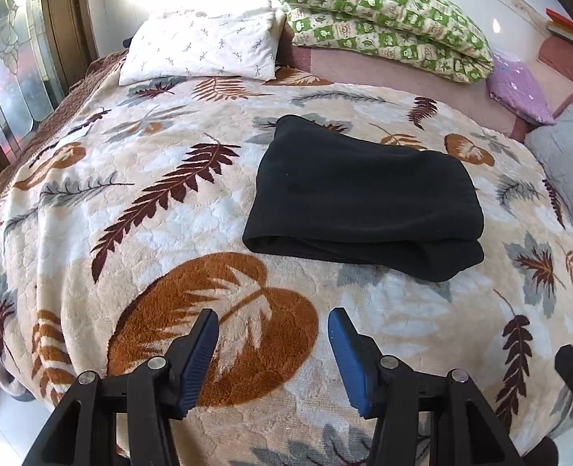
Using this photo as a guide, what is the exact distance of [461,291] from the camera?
0.597 ft

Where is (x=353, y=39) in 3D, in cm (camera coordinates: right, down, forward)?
(15.2, -42.4, 41.5)

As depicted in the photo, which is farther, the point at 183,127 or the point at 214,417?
the point at 183,127

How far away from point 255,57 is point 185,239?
451 millimetres

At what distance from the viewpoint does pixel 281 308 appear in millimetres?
165

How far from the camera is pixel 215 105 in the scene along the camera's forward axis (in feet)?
1.25

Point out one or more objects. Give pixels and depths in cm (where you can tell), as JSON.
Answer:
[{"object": "folded green checked quilt", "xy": [387, 21]}, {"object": "glass-panelled door", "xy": [7, 74]}, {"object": "purple cushion", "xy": [518, 86]}, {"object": "leaf-patterned blanket", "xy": [130, 209], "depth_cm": 21.3}, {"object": "white pillow", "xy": [203, 48], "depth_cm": 41.7}]

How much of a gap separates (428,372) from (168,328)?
0.19 metres

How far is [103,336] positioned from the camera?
131mm

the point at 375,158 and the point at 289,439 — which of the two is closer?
the point at 289,439

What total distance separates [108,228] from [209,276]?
0.12 m

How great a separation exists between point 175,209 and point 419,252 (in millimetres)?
213

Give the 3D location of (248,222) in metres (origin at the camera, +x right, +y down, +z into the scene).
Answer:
(-0.027, -0.008, 0.175)

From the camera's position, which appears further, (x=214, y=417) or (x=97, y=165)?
(x=97, y=165)

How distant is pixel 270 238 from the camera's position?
189 millimetres

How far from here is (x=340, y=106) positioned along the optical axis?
406mm

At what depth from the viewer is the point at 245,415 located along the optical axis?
120 mm

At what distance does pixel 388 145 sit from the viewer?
0.21m
